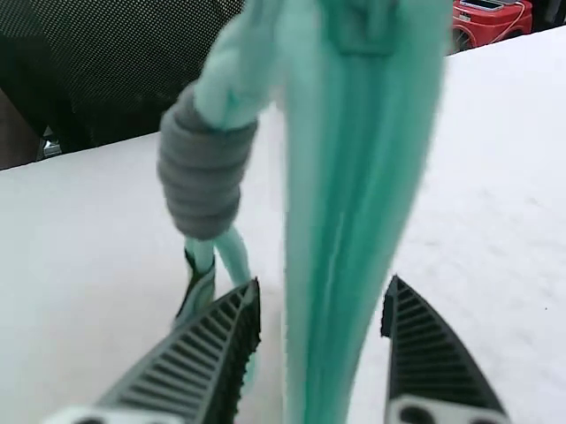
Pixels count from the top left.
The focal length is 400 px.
Between the spot at column 173, row 302 and the table at column 80, row 266, the more distant from the lens is the table at column 80, row 266.
The range from the camera to the spot at column 266, row 295 is 27.1 cm.
The distance separating the table at column 80, row 266 and the spot at column 173, row 302 is roughly 9.8 cm.
